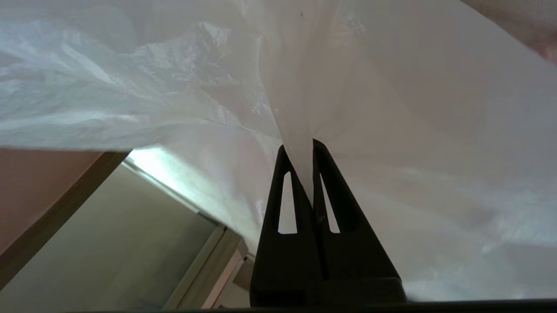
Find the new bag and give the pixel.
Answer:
(391, 131)

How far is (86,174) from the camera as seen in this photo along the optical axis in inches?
11.79

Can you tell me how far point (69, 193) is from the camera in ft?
0.959

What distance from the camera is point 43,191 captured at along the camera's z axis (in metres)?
0.267

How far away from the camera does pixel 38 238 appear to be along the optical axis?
0.271 meters

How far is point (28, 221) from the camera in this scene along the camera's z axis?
0.879 feet

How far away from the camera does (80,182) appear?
29.7 cm

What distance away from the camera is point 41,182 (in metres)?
0.260
